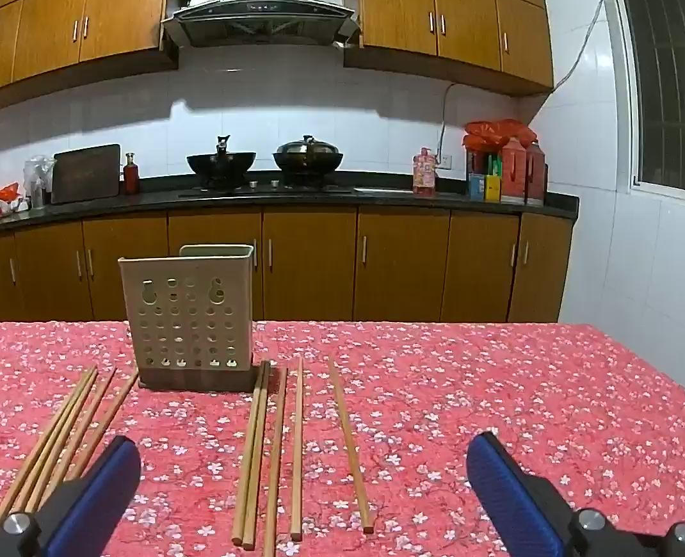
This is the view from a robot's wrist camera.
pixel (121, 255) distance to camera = 1416 millimeters
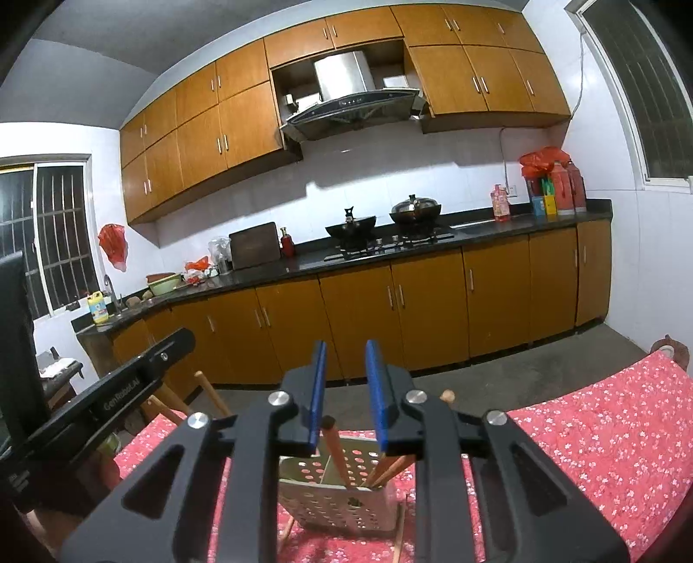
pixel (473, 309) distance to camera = 1312 millimeters
